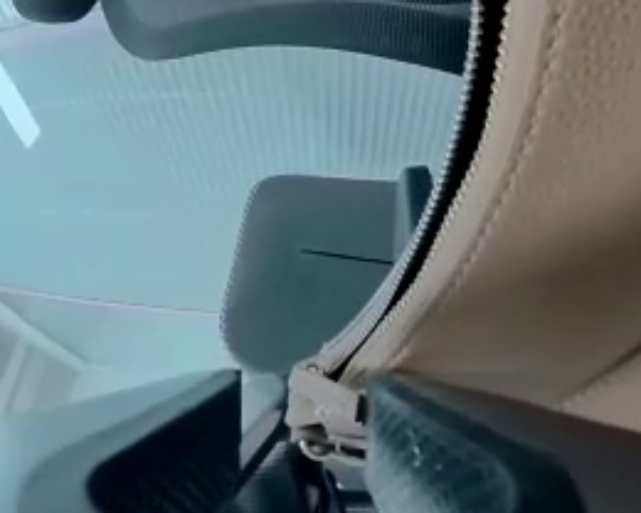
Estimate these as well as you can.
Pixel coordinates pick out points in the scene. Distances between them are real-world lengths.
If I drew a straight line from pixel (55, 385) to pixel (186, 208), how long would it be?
251 cm
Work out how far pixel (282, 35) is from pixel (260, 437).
37 cm
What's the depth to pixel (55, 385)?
241 cm
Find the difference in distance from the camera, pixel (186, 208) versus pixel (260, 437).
73 cm
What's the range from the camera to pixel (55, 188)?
84 cm
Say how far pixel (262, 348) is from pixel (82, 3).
47 cm
